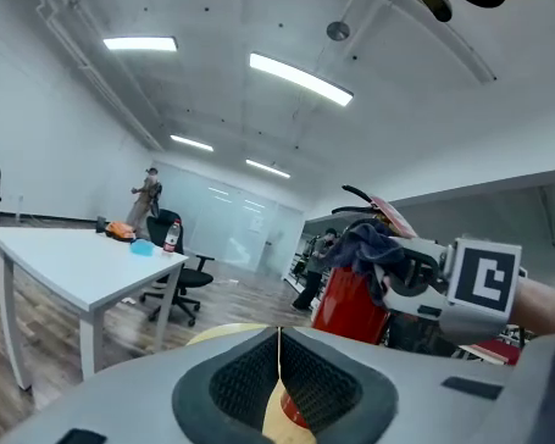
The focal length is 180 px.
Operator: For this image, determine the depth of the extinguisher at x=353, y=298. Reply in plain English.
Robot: 0.29 metres.
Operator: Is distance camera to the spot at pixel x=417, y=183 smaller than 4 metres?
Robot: Yes
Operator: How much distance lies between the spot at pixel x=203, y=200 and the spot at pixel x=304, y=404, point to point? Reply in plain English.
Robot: About 5.71 metres.
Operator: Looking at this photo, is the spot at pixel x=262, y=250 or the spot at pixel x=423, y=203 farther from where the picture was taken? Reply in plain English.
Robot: I'd go with the spot at pixel x=262, y=250.
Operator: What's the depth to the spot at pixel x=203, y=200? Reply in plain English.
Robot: About 5.27 metres from the camera.
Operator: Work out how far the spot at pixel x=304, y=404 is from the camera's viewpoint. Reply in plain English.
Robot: I'd estimate 0.07 metres.
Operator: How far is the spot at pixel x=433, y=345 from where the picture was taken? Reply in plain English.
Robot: Roughly 0.64 metres.
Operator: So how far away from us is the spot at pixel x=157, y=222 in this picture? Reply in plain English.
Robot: Roughly 1.88 metres from the viewpoint.
